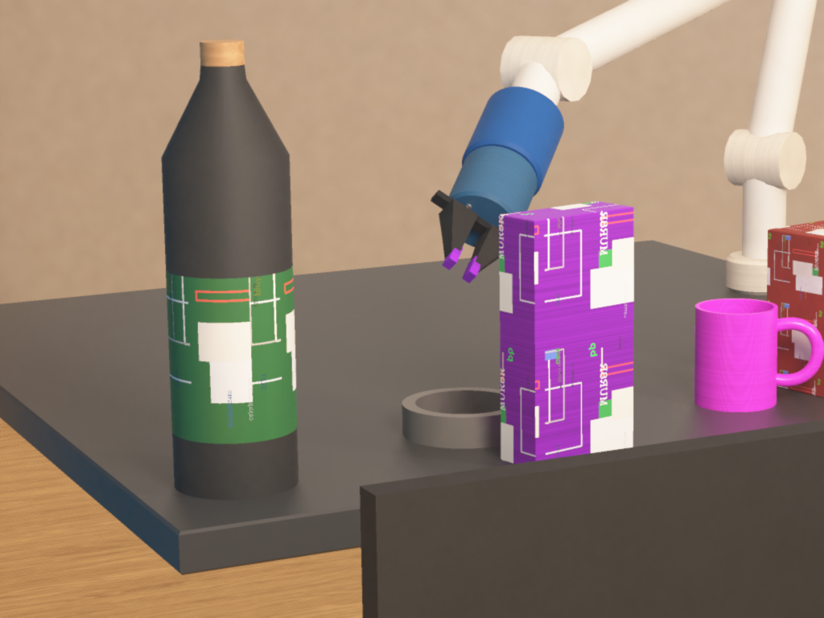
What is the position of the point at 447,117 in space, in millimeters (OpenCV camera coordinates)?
(89, -476, 5406)

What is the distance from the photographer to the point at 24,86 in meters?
5.78

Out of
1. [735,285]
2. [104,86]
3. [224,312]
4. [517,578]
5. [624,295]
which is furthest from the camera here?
[104,86]

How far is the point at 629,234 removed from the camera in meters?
1.57

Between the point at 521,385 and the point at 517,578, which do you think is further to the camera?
the point at 521,385

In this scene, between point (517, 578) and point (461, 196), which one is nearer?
point (517, 578)

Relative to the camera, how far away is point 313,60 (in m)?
5.50

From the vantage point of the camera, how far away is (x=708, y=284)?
223.8 cm

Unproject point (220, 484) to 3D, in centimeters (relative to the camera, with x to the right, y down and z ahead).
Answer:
(-13.2, 12.0, 149.3)

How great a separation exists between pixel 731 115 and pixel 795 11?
3.03 metres

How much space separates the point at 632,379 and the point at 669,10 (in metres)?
0.56

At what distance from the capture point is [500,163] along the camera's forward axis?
72.15 inches

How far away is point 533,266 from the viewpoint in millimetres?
1525

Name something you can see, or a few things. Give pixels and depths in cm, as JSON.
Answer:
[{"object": "box", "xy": [566, 331], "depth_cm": 155.1}, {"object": "mug", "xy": [744, 354], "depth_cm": 170.3}]

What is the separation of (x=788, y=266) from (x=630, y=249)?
237 mm

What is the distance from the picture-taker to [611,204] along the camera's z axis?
1584 mm

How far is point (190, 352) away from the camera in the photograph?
58.37 inches

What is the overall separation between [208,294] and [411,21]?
398.6cm
